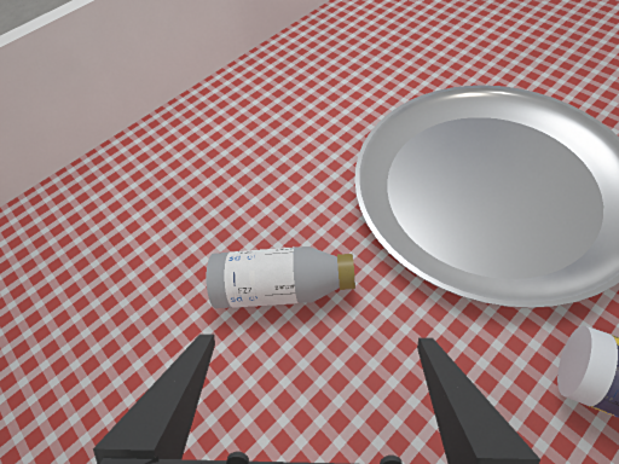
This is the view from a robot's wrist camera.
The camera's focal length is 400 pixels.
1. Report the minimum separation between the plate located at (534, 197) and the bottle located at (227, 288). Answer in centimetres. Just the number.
3
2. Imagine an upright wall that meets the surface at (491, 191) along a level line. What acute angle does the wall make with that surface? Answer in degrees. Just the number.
90
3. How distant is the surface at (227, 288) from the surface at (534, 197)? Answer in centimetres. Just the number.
30
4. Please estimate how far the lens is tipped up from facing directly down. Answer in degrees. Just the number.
33
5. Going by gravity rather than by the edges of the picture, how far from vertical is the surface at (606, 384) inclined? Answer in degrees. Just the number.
49
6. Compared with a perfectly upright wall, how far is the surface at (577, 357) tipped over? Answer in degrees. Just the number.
0
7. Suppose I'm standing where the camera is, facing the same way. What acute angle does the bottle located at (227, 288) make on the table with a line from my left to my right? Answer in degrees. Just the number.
2
